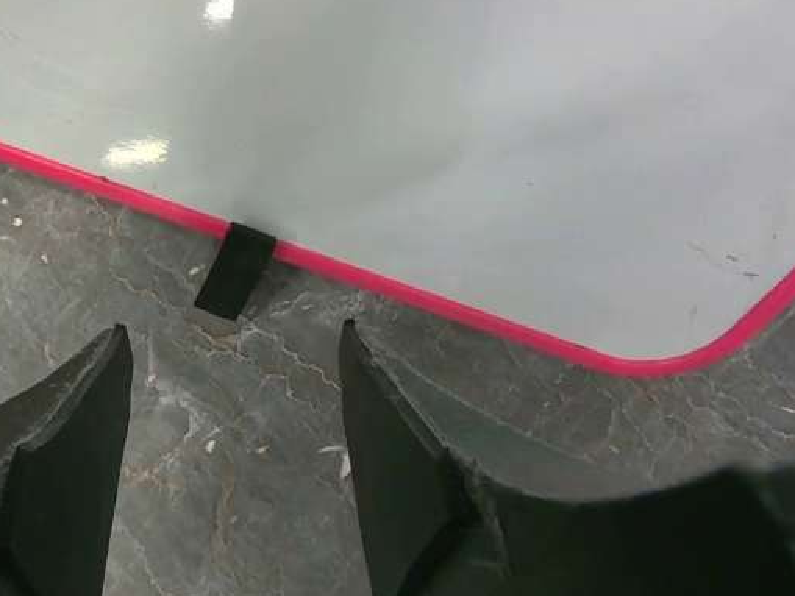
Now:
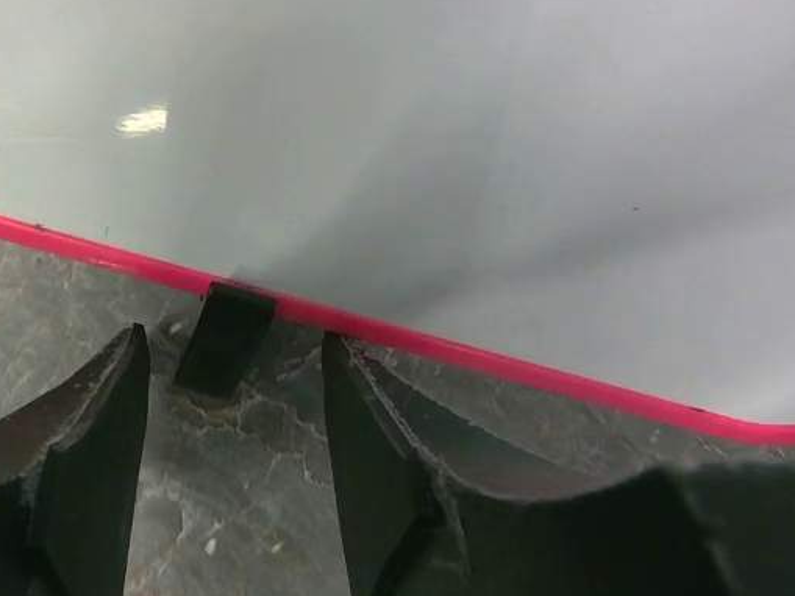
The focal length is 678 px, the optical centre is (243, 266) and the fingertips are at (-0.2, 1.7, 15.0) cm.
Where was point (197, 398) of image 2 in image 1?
[207, 325]
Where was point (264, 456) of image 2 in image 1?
[257, 376]
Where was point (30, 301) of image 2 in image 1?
[82, 243]
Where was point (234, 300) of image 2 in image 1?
[242, 248]
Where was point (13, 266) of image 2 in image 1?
[70, 214]
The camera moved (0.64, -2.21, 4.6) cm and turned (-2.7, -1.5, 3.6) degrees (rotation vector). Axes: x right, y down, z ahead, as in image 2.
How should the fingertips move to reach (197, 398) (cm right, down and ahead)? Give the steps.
In image 1: (207, 325)
Lens distortion: small
Corrected for the turn = (207, 325) rotated by (2.7, 1.5, -3.6) degrees = (228, 294)
Parallax in y = 294 - 398 = -104 px
Pixels from centre = 294 - 266 = 28 px
Depth = (focal length * move down - pixels from centre * move ahead) / parallax = (678 * (-2.21) - 28 * 4.6) / (-104) = (-1498.38 - 128.8) / (-104) = -1627.18 / (-104) = 15.6 cm
Right of the camera = (x - centre x) * depth / focal length = (197 - 243) * 15.6 / 678 = -1.1 cm
Down from the camera = (y - centre y) * depth / focal length = (398 - 266) * 15.6 / 678 = 3.0 cm
Offset = (right, down, depth) - fingertips = (-1.1, 3.0, 15.6) - (-0.2, 1.7, 15.0) = (-0.9, 1.3, 0.6) cm
Is that point where the fingertips would close? maybe
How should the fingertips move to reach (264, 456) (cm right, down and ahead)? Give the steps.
In image 1: (257, 376)
Lens distortion: small
Corrected for the turn = (257, 376) rotated by (2.7, 1.5, -3.6) degrees = (280, 342)
Parallax in y = 342 - 456 = -114 px
Pixels from centre = 342 - 266 = 76 px
Depth = (focal length * move down - pixels from centre * move ahead) / parallax = (678 * (-2.21) - 76 * 4.6) / (-114) = (-1498.38 - 349.6) / (-114) = -1847.98 / (-114) = 16.2 cm
Right of the camera = (x - centre x) * depth / focal length = (264 - 243) * 16.2 / 678 = 0.5 cm
Down from the camera = (y - centre y) * depth / focal length = (456 - 266) * 16.2 / 678 = 4.5 cm
Offset = (right, down, depth) - fingertips = (0.5, 4.5, 16.2) - (-0.2, 1.7, 15.0) = (0.7, 2.8, 1.2) cm
Is that point where the fingertips would close? no
